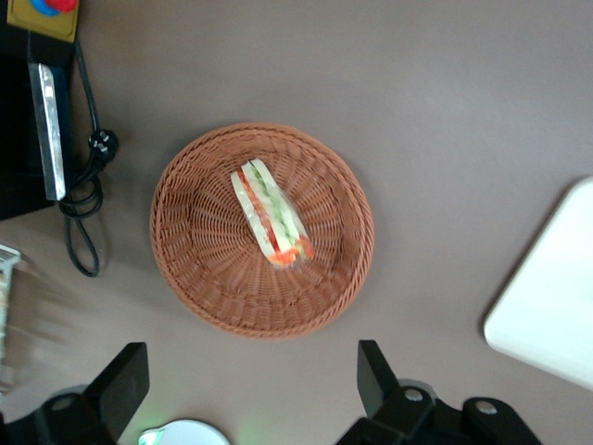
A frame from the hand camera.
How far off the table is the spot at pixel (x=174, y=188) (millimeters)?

About 49mm.

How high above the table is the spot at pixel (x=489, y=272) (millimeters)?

About 0mm.

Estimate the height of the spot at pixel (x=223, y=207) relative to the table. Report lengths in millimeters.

About 18mm.

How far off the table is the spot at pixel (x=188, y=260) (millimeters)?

About 26mm.

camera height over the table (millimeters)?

About 491mm.

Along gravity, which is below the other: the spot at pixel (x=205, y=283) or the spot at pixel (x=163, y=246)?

The spot at pixel (x=205, y=283).

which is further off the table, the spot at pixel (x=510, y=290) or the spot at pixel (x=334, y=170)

The spot at pixel (x=334, y=170).

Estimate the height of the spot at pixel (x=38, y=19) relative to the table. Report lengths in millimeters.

About 70mm.

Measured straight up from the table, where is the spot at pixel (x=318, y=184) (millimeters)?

About 16mm.

